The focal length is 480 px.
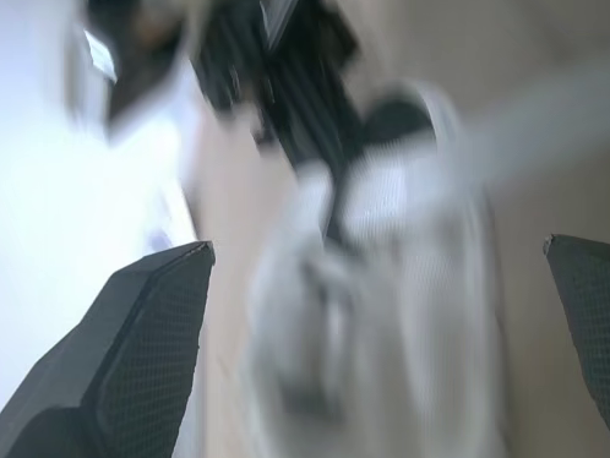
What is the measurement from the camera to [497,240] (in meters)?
0.15

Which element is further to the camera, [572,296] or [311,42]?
[311,42]

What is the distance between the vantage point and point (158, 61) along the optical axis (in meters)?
0.18

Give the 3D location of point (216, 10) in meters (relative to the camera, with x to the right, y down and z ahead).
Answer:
(-0.032, -0.078, 0.177)

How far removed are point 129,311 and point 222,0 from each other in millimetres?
142

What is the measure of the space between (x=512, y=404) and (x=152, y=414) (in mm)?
110

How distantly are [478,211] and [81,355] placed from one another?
133 millimetres

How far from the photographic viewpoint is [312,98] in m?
0.19

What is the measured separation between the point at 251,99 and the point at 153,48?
39 mm

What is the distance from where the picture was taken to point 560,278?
0.310 ft

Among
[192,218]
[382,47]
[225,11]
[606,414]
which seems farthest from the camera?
[192,218]

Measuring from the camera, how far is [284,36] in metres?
0.18

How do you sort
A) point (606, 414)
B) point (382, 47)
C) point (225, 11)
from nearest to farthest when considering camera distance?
point (606, 414) → point (225, 11) → point (382, 47)

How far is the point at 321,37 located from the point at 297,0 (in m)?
0.02

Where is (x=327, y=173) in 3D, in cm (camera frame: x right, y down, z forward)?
(0.9, -2.2, 19.0)

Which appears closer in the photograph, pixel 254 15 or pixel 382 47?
pixel 254 15

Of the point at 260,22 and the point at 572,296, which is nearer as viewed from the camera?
the point at 572,296

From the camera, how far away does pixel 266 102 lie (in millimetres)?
191

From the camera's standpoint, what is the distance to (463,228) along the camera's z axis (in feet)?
0.54

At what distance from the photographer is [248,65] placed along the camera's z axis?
18.4 centimetres

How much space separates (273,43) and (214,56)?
0.93 inches

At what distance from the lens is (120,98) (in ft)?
0.56

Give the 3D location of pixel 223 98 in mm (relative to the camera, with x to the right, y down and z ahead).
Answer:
(-32, -52, 197)
